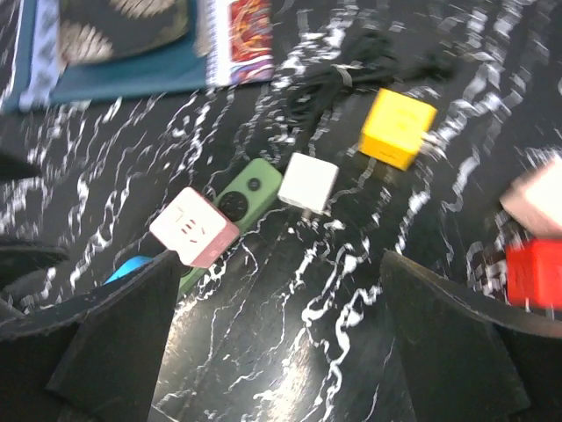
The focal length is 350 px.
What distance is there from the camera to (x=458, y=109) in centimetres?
43.0

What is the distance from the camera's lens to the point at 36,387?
6.3cm

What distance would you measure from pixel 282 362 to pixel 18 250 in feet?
0.923

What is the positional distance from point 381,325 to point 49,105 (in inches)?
21.31

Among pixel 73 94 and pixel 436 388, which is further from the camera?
pixel 73 94

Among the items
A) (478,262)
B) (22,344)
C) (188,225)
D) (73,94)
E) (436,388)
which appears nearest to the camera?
(22,344)

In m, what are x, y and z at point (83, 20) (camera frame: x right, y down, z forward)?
(-0.299, -0.289, 0.506)

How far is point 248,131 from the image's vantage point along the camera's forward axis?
0.455m

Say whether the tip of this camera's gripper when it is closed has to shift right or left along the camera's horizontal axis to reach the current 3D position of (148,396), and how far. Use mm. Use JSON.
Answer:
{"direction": "left", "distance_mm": 44}

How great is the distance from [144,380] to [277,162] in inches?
13.94

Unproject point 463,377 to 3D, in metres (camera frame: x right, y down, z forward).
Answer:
(0.043, 0.039, 0.082)

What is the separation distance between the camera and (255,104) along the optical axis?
1.517 ft

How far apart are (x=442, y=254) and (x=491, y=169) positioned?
0.398 ft

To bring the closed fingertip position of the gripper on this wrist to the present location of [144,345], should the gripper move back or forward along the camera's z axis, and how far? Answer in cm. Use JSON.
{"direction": "back", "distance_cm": 3.9}

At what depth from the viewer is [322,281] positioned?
0.404 metres

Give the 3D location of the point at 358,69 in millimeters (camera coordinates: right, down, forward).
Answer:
(94, -183, 433)

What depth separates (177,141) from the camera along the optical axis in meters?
0.463

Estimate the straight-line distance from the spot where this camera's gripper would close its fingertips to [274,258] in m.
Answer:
0.269

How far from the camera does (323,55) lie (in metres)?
0.466

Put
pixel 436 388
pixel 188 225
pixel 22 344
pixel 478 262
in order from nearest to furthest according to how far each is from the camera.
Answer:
pixel 22 344 → pixel 436 388 → pixel 188 225 → pixel 478 262

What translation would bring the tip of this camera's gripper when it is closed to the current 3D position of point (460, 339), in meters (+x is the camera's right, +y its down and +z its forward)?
(0.045, 0.011, -0.066)

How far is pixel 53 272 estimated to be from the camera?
0.444m

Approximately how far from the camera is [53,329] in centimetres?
7.0

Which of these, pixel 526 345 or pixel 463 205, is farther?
pixel 463 205

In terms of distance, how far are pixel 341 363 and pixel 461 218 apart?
21.8 centimetres

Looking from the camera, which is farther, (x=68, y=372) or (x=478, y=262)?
(x=478, y=262)

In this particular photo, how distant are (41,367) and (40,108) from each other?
0.567m
